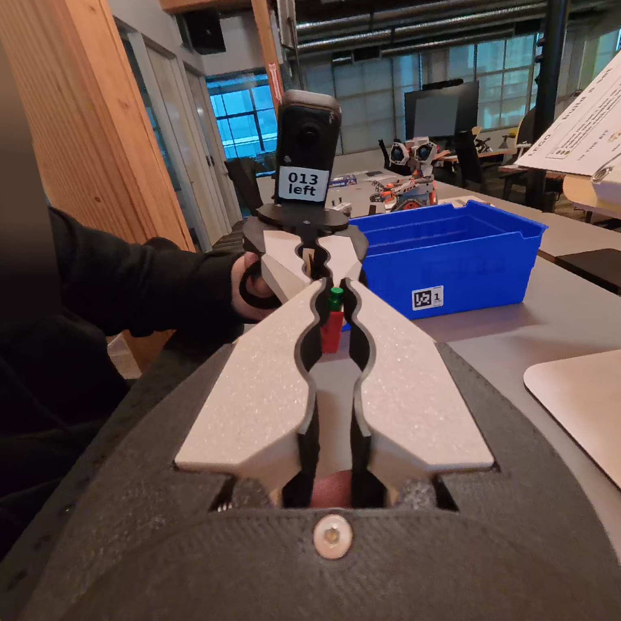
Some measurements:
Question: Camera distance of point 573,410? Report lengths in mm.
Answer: 247 mm.

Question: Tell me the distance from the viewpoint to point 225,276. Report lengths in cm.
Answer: 38.9 cm.

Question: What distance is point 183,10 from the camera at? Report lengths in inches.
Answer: 170.9 in.

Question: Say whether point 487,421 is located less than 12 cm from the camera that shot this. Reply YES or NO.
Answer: YES.

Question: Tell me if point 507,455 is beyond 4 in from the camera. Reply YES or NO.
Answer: NO.

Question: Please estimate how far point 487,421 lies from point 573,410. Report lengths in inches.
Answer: 10.1 in.

